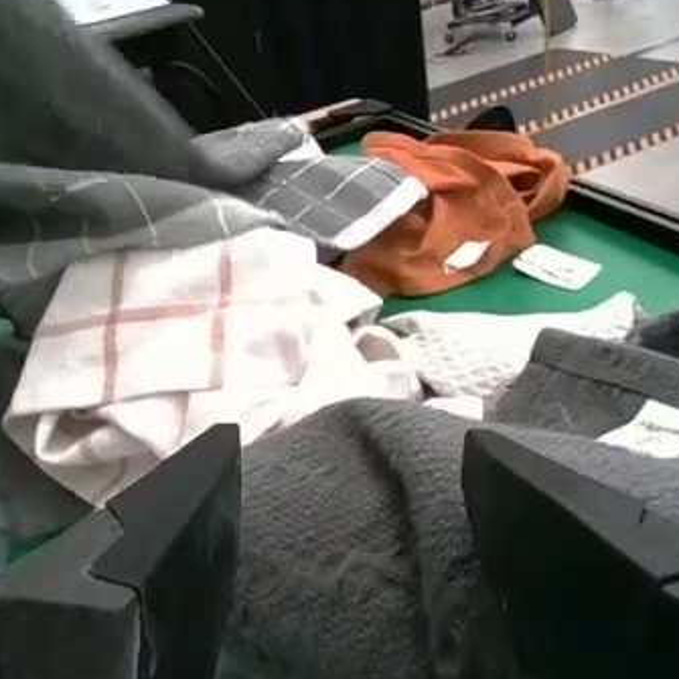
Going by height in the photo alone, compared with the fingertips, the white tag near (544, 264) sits higher.
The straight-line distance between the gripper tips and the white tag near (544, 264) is 382 mm.
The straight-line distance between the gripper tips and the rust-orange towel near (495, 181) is 402 mm.
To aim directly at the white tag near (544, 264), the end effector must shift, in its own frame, down.
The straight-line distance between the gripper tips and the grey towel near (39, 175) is 263 mm.
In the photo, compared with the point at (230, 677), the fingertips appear higher.
